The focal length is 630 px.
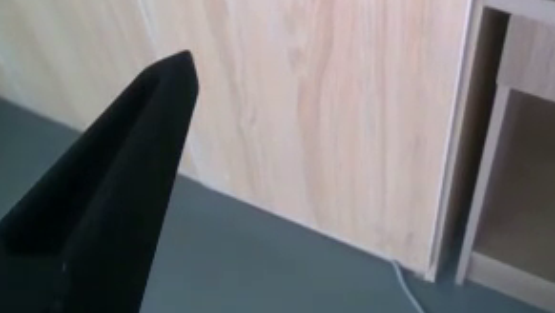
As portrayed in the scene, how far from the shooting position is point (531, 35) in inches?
22.44

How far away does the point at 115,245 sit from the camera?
0.328 ft

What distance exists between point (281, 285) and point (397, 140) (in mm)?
432

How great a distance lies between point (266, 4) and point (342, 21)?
95 millimetres

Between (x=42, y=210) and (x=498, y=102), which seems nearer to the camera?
(x=42, y=210)

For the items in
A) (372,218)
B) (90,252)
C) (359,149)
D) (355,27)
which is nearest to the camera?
(90,252)

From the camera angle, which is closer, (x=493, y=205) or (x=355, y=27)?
(x=355, y=27)

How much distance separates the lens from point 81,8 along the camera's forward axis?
0.91 metres

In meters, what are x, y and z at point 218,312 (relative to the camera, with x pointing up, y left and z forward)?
(-0.260, 0.091, 1.104)

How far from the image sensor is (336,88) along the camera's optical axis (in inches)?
30.16

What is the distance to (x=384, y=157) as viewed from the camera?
828 millimetres

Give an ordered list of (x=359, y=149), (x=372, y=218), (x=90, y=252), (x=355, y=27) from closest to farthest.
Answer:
(x=90, y=252)
(x=355, y=27)
(x=359, y=149)
(x=372, y=218)

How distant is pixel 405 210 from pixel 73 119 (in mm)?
662

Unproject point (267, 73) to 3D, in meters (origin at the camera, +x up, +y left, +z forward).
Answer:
(0.106, 0.009, 0.811)

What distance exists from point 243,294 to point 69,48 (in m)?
0.49

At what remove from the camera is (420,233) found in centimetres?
93.4

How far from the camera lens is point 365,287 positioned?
1092 mm

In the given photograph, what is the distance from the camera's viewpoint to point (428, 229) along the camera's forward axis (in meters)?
0.92

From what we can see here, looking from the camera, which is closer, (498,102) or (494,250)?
(498,102)

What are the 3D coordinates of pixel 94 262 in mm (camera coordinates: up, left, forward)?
(-14, 25, 93)

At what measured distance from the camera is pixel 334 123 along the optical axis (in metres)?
0.82

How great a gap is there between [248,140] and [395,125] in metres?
0.28

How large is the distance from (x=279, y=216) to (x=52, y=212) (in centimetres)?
109.7
